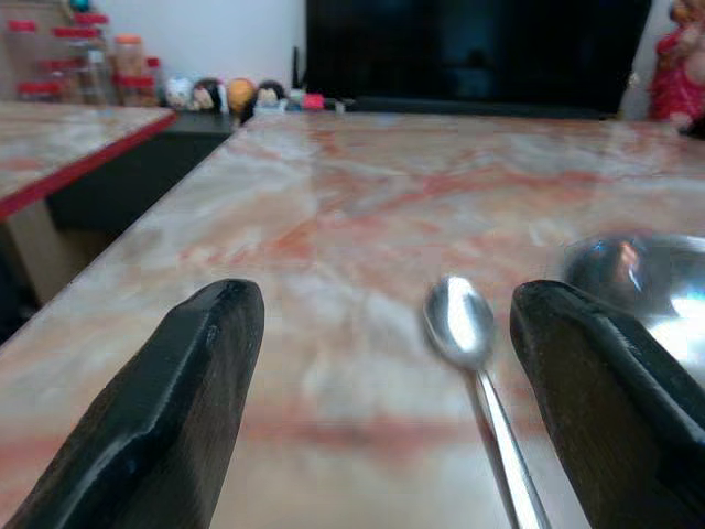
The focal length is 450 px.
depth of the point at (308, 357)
22.5 centimeters
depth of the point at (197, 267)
30.2 centimeters
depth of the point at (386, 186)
45.8 centimeters
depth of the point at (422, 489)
16.3 centimeters
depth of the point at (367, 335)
24.1 centimeters
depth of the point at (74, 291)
27.3 centimeters
